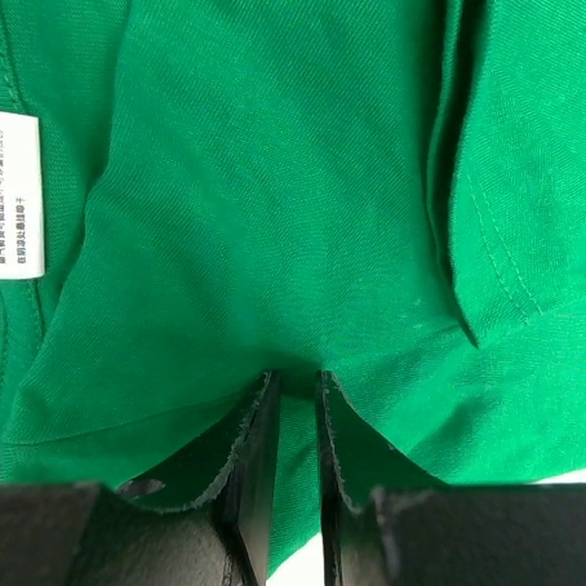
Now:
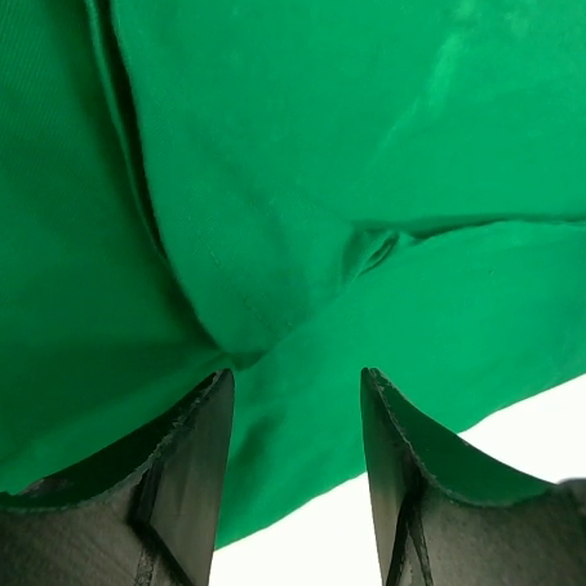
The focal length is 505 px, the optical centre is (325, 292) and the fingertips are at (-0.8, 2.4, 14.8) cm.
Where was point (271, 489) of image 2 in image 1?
[470, 472]
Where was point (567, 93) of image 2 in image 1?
out of view
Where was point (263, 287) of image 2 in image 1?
[520, 264]
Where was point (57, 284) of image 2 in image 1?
[326, 231]
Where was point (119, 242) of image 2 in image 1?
[395, 196]
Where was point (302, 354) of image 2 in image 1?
[531, 341]
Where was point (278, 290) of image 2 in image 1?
[535, 270]
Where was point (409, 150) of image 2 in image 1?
out of view
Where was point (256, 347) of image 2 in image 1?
[500, 327]
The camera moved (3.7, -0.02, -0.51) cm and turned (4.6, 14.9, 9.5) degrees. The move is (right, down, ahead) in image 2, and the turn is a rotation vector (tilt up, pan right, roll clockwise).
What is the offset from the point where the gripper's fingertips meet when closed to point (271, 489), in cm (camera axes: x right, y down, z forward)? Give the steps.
Same point in image 1: (470, 472)
Lens distortion: small
Without the rotation = (470, 472) rotated by (-4.6, -14.9, -9.5) degrees = (368, 494)
Parallax in x = 368 − 271 = 97 px
Pixels from centre = 368 − 325 = 43 px
Depth = (focal length × move right − pixels from centre × move ahead) ÷ parallax = (505 × 3.7 − 43 × (-0.51)) ÷ 97 = (1868.5 − (-21.93)) ÷ 97 = 1890.43 ÷ 97 = 19.5 cm
Right of the camera = (x − centre x) × depth ÷ focal length = (271 − 325) × 19.5 ÷ 505 = -2.1 cm
Down from the camera = (y − centre y) × depth ÷ focal length = (489 − 292) × 19.5 ÷ 505 = 7.6 cm
Offset = (right, down, depth) − fingertips = (-2.1, 7.6, 19.5) − (-0.8, 2.4, 14.8) = (-1.3, 5.2, 4.7) cm
Between the fingers? no
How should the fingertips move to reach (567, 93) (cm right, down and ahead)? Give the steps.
Same point in image 1: out of view, so can't triangulate
Depth by eye ≈ 25.8 cm
Right of the camera ≈ 12.5 cm
Down from the camera ≈ -10.3 cm
Offset = (right, down, depth) − fingertips = (12.5, -10.3, 25.8) − (-0.8, 2.4, 14.8) = (13.3, -12.7, 11.0) cm
Between the fingers? no
